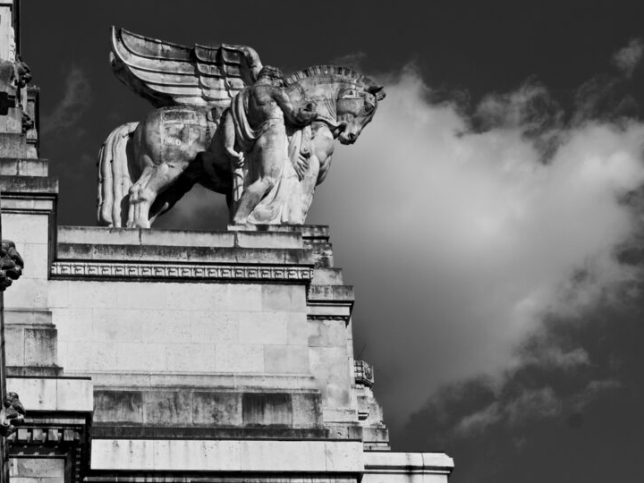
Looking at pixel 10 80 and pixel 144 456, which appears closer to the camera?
pixel 10 80

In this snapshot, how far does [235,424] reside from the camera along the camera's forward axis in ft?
119

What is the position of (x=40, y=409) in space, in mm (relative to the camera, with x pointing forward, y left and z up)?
(33054, 4496, -2681)

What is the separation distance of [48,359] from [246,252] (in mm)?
5392

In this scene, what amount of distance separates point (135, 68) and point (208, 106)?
6.99 ft

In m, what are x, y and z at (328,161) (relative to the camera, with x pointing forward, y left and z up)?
(43.57, -0.14, 1.69)

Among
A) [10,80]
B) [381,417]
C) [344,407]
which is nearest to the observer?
[10,80]

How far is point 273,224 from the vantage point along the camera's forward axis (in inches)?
1600

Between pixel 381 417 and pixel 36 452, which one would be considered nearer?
pixel 36 452

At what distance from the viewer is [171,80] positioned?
4441 cm

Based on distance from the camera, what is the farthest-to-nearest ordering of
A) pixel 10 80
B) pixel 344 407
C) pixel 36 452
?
pixel 344 407 > pixel 36 452 > pixel 10 80

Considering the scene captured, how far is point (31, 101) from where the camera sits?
160 ft

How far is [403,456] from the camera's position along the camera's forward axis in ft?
132

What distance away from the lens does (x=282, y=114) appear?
1649 inches

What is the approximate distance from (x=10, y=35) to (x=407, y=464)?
11.7m

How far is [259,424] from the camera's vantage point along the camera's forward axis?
36213 millimetres

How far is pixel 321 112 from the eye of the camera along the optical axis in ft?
144

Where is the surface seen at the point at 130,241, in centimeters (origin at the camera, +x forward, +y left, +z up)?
(3863, 359, -1)

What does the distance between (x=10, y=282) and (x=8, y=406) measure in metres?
3.47

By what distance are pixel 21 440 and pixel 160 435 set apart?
308 centimetres

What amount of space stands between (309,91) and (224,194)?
3051 mm

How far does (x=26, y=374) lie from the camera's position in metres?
33.7

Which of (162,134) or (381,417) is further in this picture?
(381,417)
